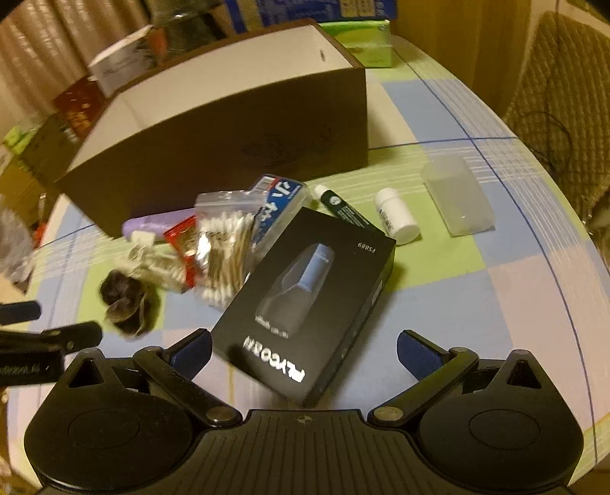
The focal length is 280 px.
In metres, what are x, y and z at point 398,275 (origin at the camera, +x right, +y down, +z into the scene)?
(0.077, 0.010, 0.224)

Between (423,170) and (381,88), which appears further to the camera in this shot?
(381,88)

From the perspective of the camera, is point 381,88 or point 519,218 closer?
point 519,218

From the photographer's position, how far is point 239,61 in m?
0.357

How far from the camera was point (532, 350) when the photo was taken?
0.167 m

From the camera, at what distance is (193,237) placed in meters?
0.251

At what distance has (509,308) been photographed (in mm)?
188

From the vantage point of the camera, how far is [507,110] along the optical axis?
0.664 m

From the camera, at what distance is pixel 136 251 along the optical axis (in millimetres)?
237

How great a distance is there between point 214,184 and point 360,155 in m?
0.154

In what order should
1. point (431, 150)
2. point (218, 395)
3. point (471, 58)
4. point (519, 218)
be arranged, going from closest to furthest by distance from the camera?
point (218, 395), point (519, 218), point (431, 150), point (471, 58)

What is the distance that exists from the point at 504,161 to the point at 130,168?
41.7 centimetres

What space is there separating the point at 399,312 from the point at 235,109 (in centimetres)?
21.1

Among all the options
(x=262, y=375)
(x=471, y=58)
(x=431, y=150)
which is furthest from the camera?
(x=471, y=58)

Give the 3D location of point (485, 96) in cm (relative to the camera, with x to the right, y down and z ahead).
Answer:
(58.7, -54.2, 66.5)

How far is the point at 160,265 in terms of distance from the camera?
23.8 centimetres

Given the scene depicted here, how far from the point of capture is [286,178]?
10.43 inches

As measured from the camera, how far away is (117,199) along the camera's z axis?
265mm

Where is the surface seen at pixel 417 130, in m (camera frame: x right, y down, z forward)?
(0.142, -0.167, 0.310)

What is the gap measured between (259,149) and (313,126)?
55mm

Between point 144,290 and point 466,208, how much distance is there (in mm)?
318

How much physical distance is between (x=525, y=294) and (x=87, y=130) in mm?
533
